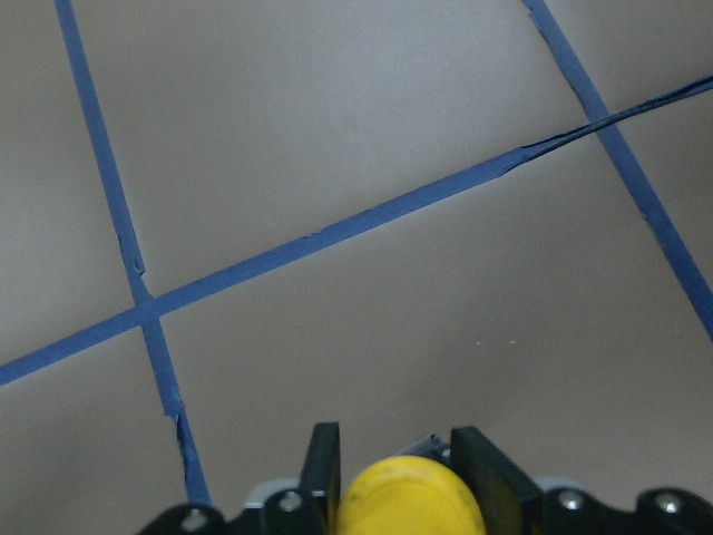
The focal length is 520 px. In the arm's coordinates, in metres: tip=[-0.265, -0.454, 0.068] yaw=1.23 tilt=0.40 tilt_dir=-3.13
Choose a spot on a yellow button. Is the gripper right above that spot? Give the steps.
Yellow button: at (407, 495)
Going straight down, the gripper lands at: (396, 454)
Gap right in the image ≈ 0.005 m
Gap up in the image ≈ -0.007 m
Image right, in the arm's axes = (cos(yaw), sin(yaw)) = (cos(1.23), sin(1.23)) = (0.334, 0.942)
Image up, in the arm's axes = (-sin(yaw), cos(yaw)) = (-0.942, 0.334)
Move = gap right × image right + gap up × image up = 0.005 × (0.334, 0.942) + (-0.007) × (-0.942, 0.334) = (0.008, 0.002) m
Target = tip + move = (-0.265, -0.454) + (0.008, 0.002) = (-0.257, -0.452) m
Length of the move = √(0.008² + 0.002²) = 0.008 m
Lined up (within 0.02 m)? 0.008 < 0.02, so yes
